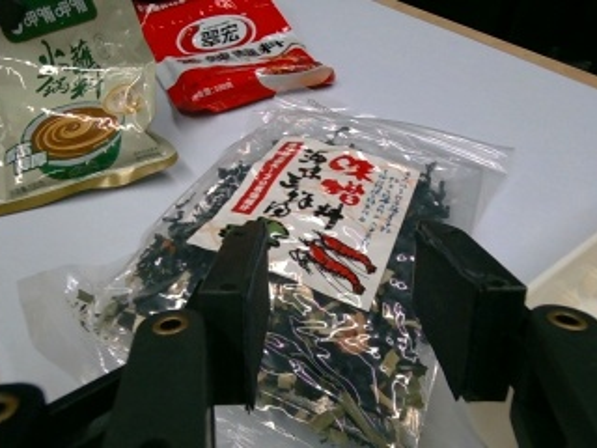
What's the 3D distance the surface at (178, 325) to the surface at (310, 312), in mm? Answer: 123 mm.
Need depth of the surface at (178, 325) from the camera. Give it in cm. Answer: 6.6 cm.
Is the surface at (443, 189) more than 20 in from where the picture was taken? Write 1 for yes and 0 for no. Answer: 0
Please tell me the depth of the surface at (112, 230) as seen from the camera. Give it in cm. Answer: 25.6 cm.
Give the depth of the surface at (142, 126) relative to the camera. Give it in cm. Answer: 28.9 cm.
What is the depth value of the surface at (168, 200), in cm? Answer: 27.4 cm.
